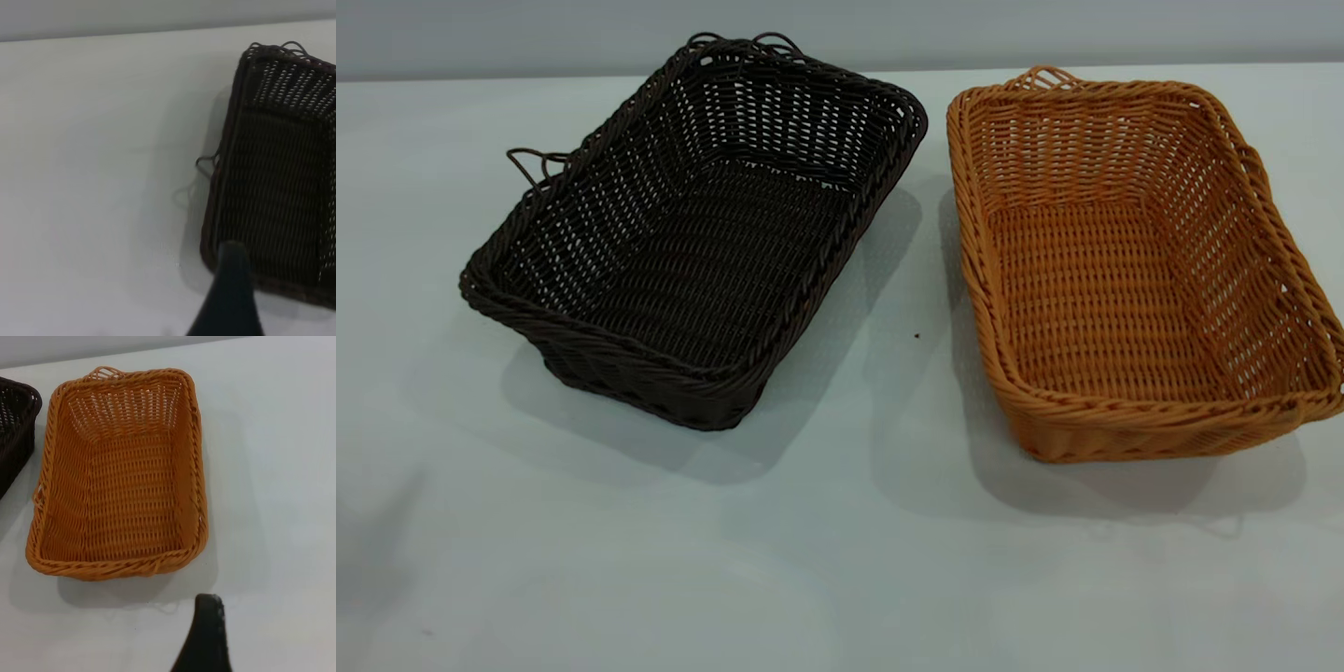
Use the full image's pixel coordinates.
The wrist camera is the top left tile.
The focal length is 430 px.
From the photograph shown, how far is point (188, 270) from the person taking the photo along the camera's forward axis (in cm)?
48.6

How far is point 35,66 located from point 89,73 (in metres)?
0.074

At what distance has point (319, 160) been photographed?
549mm

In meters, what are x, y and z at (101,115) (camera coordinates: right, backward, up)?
(-0.090, -0.586, 0.071)

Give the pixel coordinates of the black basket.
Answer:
(299, 182)

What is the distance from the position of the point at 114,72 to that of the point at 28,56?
12.1cm

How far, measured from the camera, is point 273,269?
466 mm

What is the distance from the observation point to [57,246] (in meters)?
0.487

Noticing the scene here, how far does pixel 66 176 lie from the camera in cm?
53.3

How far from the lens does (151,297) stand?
0.467m

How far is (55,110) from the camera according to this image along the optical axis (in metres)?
0.582

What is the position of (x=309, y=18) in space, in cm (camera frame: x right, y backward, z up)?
(23.1, -69.6, 24.4)

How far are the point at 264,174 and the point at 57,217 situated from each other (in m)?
0.255

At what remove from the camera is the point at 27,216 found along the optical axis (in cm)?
50.2

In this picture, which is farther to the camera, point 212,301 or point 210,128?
point 210,128

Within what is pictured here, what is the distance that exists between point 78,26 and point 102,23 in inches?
1.38

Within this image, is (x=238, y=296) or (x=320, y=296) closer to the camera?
(x=238, y=296)

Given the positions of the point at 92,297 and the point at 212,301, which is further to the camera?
the point at 92,297
